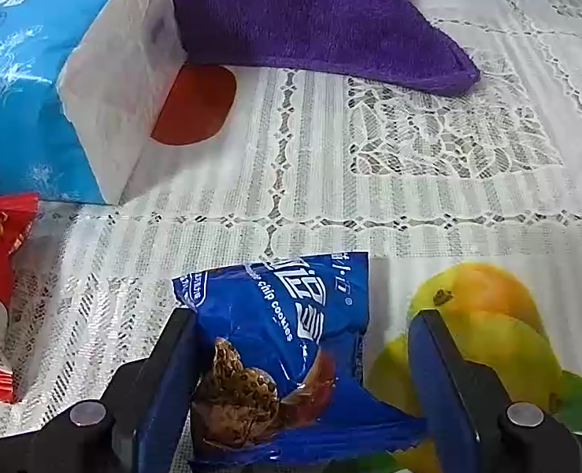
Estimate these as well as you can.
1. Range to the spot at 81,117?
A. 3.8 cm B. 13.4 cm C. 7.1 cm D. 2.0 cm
B
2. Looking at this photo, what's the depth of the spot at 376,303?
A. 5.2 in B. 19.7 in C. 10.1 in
A
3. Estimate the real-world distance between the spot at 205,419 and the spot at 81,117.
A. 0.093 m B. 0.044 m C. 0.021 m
A
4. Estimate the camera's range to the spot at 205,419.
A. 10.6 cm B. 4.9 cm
A
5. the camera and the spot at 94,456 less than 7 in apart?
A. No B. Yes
B
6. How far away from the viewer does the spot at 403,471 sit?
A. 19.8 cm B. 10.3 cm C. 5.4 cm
B
